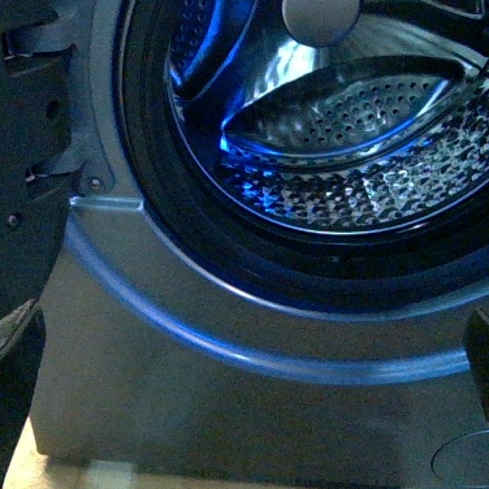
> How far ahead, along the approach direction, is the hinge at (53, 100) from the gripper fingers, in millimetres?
244mm
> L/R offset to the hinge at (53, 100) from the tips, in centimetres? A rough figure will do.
left 10cm
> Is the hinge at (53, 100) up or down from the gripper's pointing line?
down
